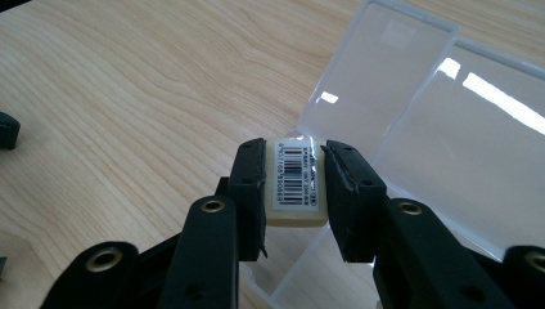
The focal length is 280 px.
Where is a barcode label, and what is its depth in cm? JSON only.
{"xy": [296, 153], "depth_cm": 10.2}
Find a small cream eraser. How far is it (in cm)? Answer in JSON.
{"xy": [296, 198], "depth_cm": 9.3}
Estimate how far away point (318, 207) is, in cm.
9.2
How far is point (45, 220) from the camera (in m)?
0.141
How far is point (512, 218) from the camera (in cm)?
11.8
